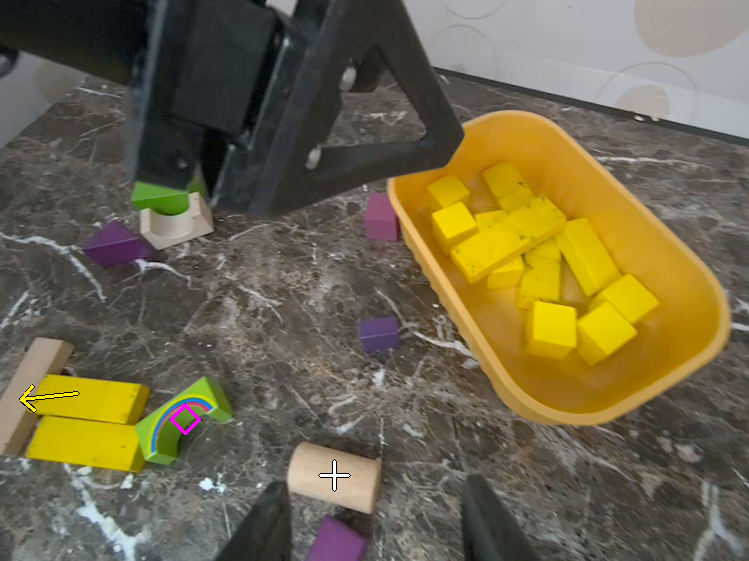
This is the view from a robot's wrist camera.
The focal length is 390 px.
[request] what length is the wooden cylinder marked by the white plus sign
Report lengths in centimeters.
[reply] I'd put the wooden cylinder marked by the white plus sign at 6.2 centimeters.
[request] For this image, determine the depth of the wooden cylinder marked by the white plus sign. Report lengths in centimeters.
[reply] Roughly 25.5 centimeters.
